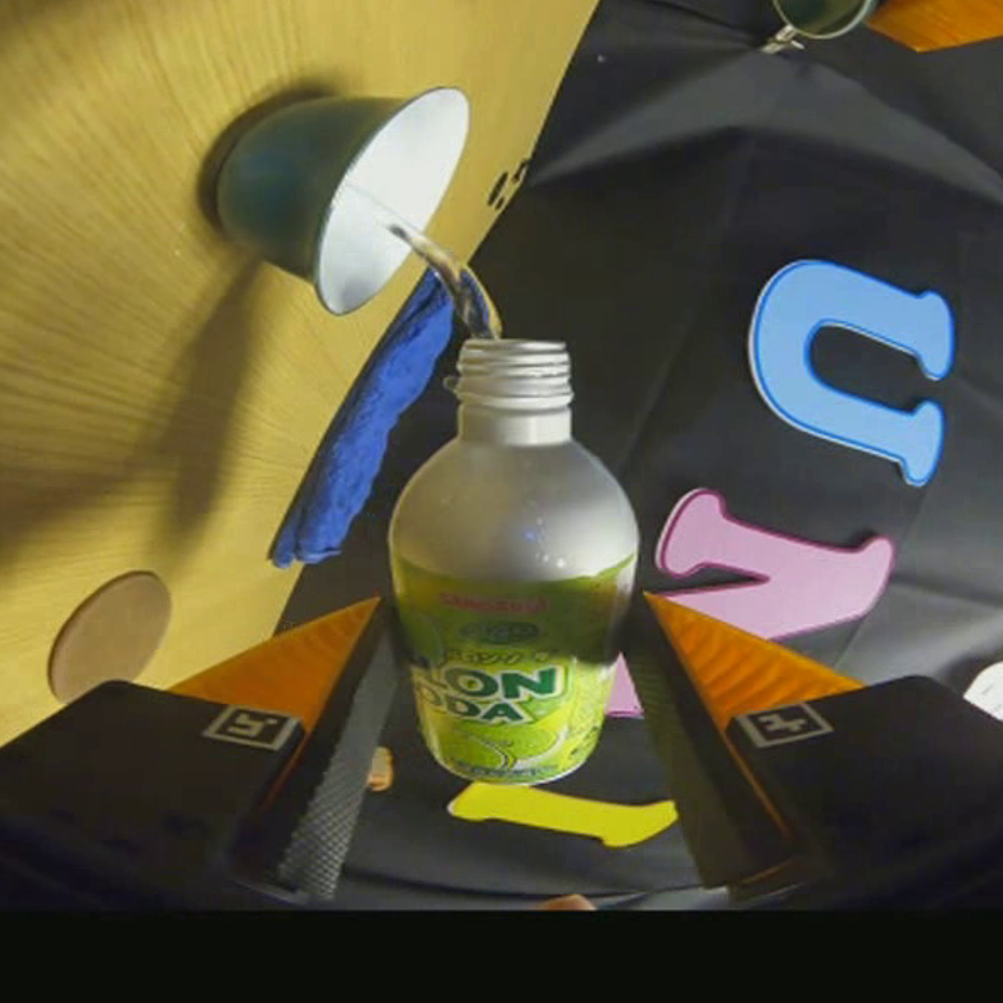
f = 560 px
Measured across, the bottle comes to 6 centimetres.
